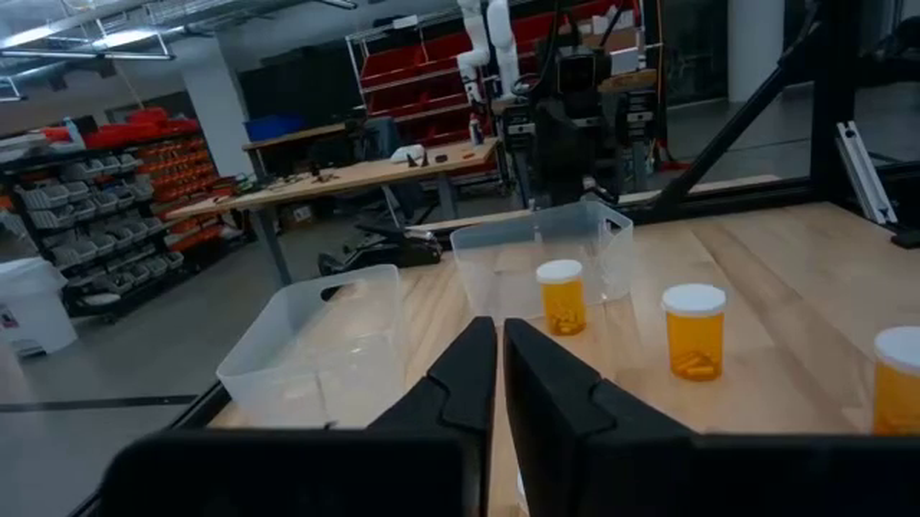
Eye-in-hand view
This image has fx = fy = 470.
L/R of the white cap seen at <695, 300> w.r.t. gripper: Right.
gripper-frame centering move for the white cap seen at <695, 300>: Right by 6.7 inches and down by 3.8 inches.
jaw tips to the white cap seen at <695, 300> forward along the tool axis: 9.2 inches.
